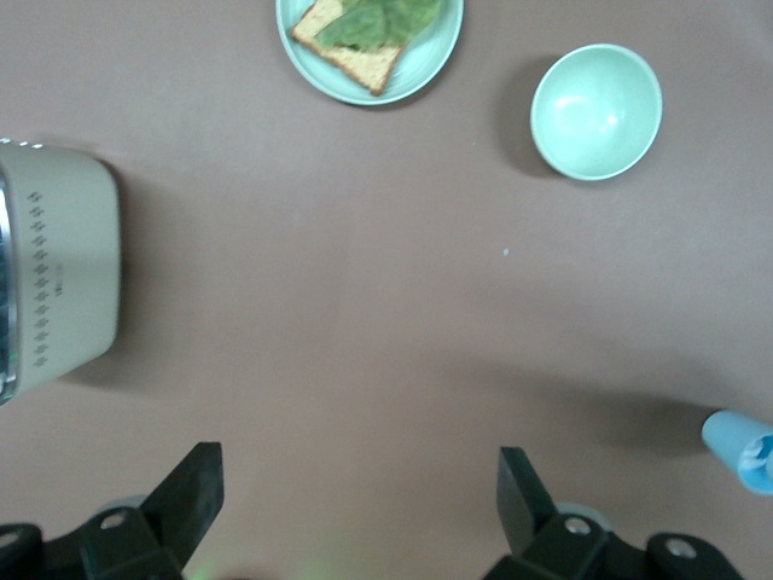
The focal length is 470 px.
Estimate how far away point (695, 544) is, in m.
0.095
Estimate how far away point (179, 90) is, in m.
0.541
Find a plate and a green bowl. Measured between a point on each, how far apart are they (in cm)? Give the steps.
Plate: at (430, 48), depth: about 52.2 cm
Green bowl: at (597, 108), depth: about 52.3 cm
Offset in the image plane: about 19.9 cm
Depth offset = 52.3 - 52.2 = 0.1 cm
Total distance = sqrt(offset in the image plane^2 + depth offset^2) = sqrt(19.9^2 + 0.1^2) = 19.9 cm
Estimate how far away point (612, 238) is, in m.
0.564
